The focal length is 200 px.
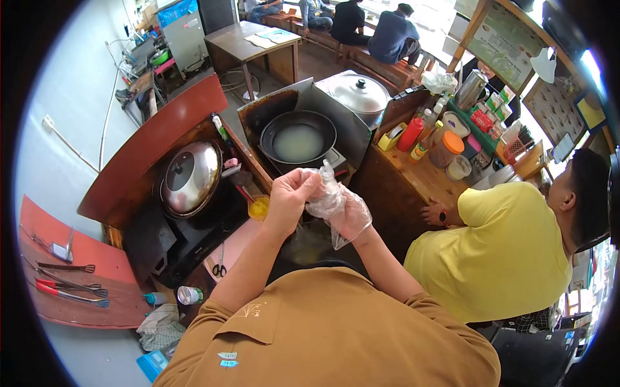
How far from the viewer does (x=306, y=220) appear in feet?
3.872

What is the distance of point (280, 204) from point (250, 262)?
0.395ft

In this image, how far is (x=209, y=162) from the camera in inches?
25.41

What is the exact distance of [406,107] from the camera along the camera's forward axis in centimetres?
83.4

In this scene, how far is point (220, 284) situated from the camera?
0.326 m

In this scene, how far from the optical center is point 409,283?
37.5 cm

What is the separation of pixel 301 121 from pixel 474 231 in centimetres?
78.5

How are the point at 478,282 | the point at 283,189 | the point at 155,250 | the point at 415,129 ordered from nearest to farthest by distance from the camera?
the point at 283,189
the point at 478,282
the point at 155,250
the point at 415,129

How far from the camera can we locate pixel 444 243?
0.547 m

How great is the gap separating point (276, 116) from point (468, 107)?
1.064 metres

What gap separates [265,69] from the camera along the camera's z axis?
2234mm

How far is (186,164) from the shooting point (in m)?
0.591

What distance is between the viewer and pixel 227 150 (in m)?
0.780

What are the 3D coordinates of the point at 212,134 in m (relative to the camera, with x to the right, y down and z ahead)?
(-0.464, -0.280, 0.733)

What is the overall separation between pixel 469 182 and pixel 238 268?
111.4 cm

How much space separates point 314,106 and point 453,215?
0.799m

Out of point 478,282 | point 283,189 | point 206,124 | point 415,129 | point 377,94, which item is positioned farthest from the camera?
point 377,94

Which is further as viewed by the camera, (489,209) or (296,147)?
(296,147)

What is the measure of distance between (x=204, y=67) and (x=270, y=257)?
350.9 centimetres

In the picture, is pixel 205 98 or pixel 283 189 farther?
pixel 205 98

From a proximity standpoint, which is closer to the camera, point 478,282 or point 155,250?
point 478,282

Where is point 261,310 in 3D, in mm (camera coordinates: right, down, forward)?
(-90, 169, 261)

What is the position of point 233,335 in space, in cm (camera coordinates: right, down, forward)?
(-11.3, 17.7, 19.6)
